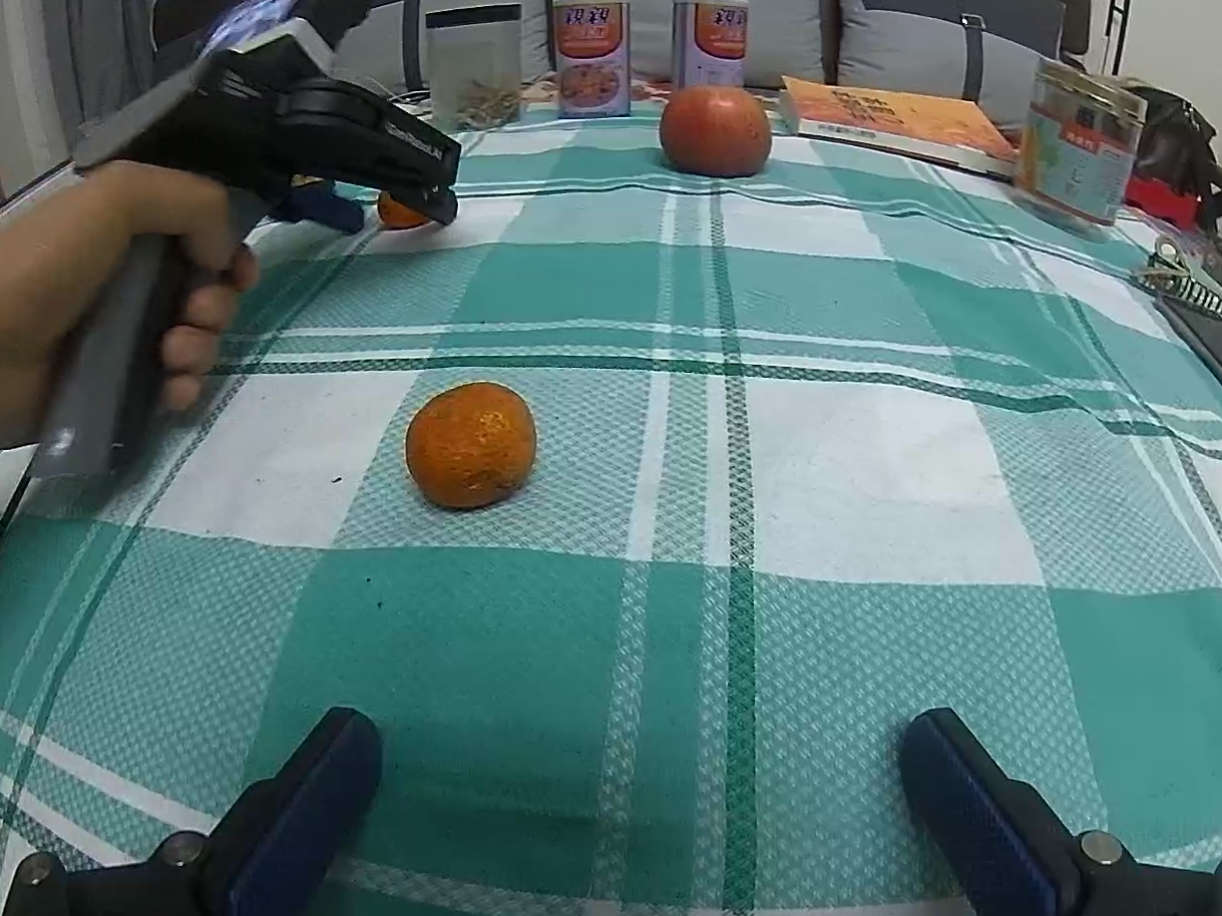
> Which way along the image's horizontal axis does the small orange ball-shaped fruit at [469, 443] need to go to meet the teal-and-white checked cloth at [876, 448]? Reply with left or right. Format: JSON
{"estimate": "right"}
> From what you can see, is the small orange ball-shaped fruit at [469, 443] narrow enough to fit between fingers opened to 20mm? Format: JSON
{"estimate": false}
